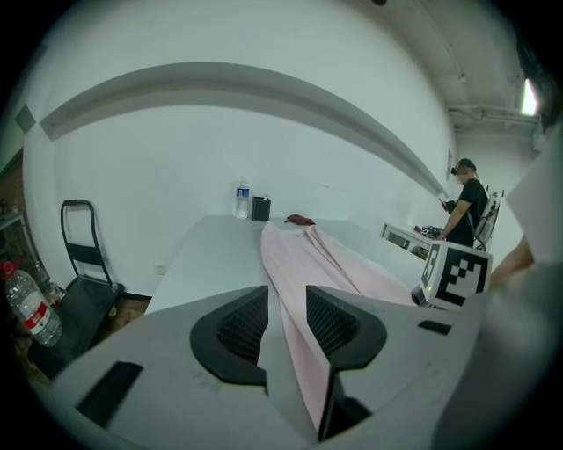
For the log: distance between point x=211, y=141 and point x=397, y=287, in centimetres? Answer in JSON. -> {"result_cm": 93.8}
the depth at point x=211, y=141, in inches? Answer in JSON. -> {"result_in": 21.6}
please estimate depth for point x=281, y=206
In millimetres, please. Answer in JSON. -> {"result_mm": 789}
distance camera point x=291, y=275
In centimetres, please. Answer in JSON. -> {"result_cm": 32.9}
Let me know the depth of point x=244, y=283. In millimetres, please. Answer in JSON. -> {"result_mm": 279}
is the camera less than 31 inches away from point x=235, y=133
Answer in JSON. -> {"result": true}
